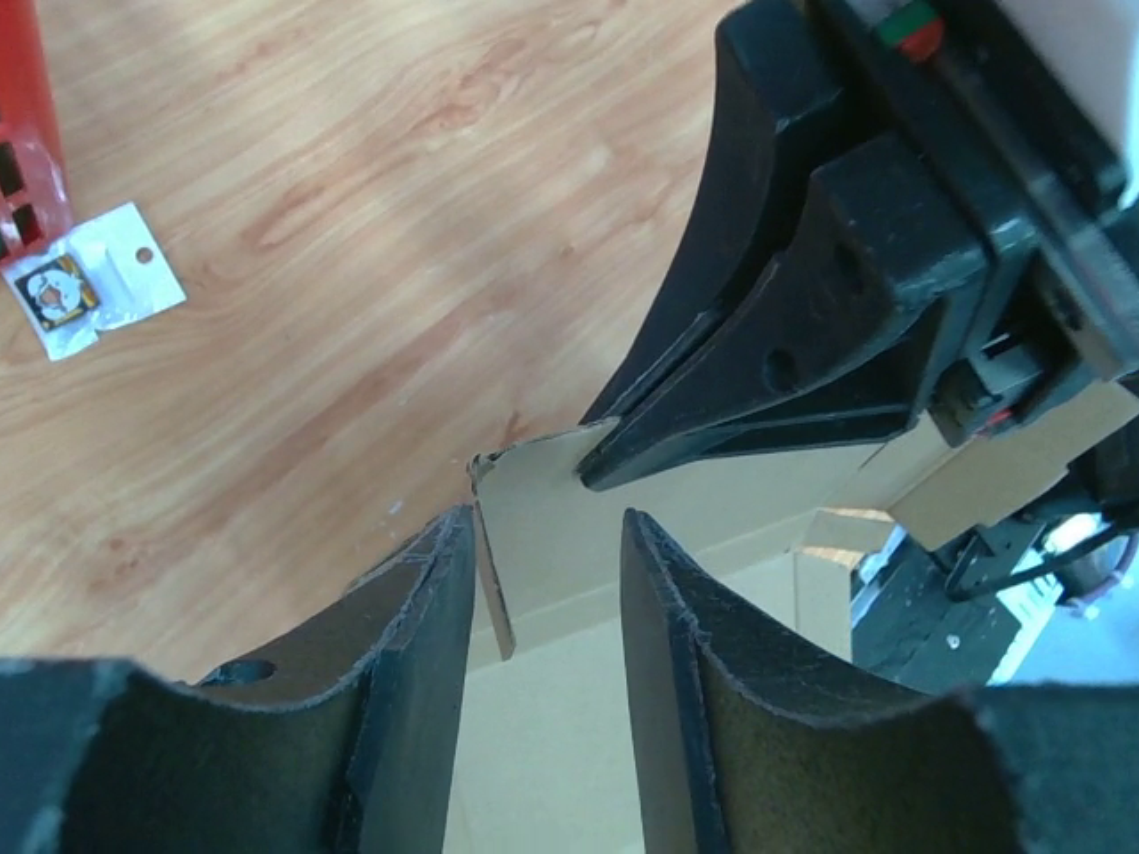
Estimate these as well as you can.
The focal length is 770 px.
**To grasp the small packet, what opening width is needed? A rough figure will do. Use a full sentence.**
A grasp on the small packet requires a jaw opening of about 0.06 m.

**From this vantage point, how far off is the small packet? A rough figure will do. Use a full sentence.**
From where the picture was taken, the small packet is about 0.35 m away.

